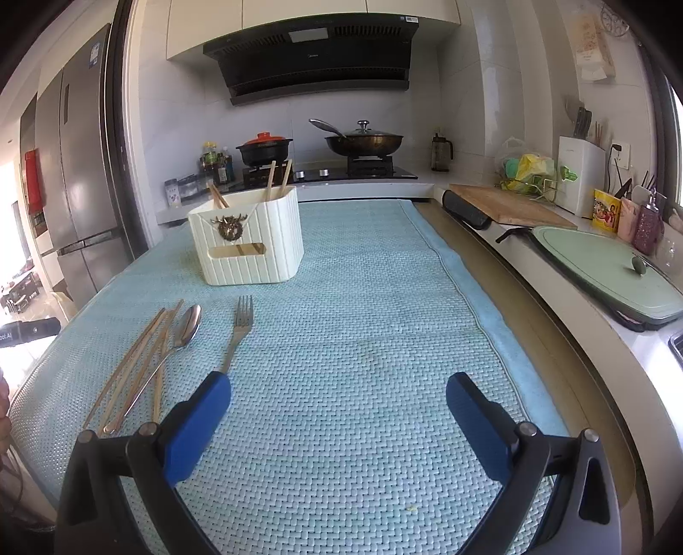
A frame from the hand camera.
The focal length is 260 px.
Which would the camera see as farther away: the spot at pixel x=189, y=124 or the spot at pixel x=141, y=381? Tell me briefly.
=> Farther: the spot at pixel x=189, y=124
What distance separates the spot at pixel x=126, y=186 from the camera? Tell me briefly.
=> It's about 67.6 cm away.
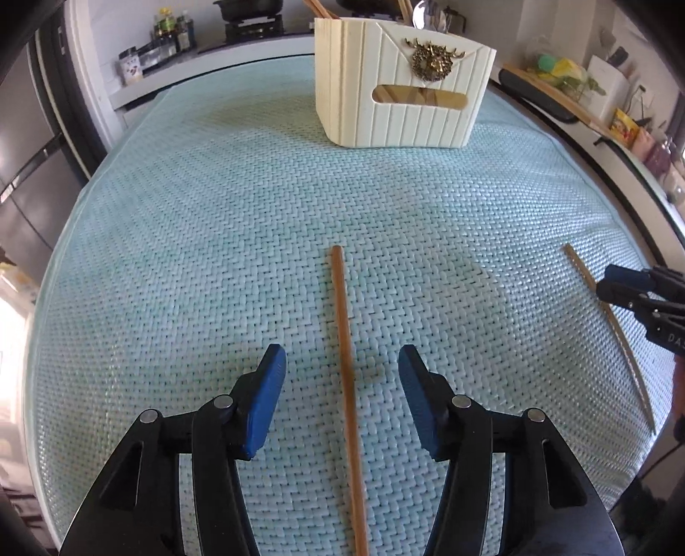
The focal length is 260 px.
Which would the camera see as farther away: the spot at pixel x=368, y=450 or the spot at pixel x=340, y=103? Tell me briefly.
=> Farther: the spot at pixel x=340, y=103
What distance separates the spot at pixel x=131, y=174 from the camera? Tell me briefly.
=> It's about 21.8 cm away.
